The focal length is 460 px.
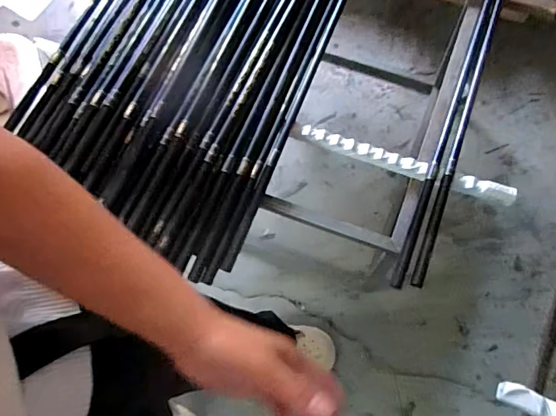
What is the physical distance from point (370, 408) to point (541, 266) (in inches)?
22.25

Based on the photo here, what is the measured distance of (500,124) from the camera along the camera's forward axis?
129.1 centimetres

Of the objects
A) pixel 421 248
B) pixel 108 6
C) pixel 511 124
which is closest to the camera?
pixel 421 248

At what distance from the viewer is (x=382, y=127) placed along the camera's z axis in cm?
133.7

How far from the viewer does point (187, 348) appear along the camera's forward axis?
35.0 centimetres

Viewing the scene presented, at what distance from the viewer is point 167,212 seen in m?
0.766

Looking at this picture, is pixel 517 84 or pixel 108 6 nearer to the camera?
pixel 108 6

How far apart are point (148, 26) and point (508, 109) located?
1018mm

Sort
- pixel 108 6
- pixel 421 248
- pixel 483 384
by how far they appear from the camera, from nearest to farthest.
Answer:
1. pixel 421 248
2. pixel 108 6
3. pixel 483 384

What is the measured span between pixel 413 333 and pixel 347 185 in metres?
0.437

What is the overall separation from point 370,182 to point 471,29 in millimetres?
499

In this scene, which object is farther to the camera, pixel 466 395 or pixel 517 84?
pixel 517 84

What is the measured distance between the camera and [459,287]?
117.6cm

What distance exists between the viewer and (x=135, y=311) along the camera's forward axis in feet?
1.130

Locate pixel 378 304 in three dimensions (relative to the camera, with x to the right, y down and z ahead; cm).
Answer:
(26.4, 25.3, 118.6)

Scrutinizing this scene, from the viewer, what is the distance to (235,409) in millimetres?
1107

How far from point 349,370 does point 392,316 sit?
0.574 ft

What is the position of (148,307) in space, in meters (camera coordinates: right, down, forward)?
(-0.095, 0.074, 0.342)

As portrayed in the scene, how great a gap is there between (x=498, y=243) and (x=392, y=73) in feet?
1.946

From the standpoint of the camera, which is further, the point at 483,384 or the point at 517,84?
the point at 517,84

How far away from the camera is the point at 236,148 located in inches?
30.85

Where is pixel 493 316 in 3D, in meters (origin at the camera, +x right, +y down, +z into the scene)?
(0.548, 0.278, 1.141)

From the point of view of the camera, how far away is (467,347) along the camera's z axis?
112.7cm
